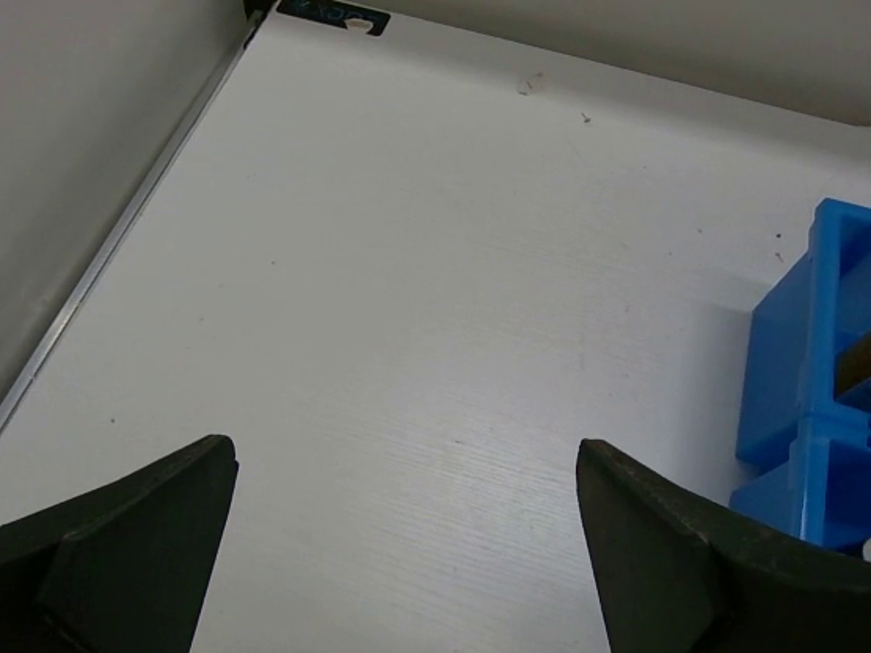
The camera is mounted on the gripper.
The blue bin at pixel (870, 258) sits forty centimetres from the gripper's fingertips.
